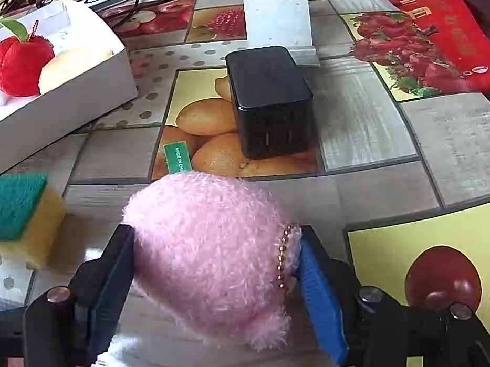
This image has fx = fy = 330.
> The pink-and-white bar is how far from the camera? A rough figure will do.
The camera can't see the pink-and-white bar from here.
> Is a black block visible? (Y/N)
Y
